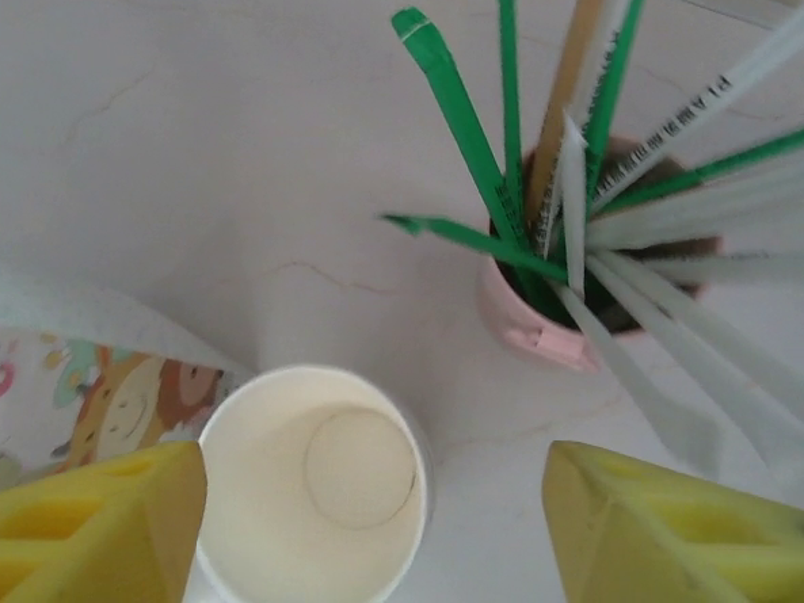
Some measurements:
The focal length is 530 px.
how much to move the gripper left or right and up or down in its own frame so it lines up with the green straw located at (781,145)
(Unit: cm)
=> 14.0 centimetres right, 3.1 centimetres up
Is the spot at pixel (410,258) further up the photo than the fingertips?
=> yes
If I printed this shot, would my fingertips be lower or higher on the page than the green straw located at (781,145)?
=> lower
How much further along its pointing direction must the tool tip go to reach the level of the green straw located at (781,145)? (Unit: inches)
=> approx. 4.5 inches
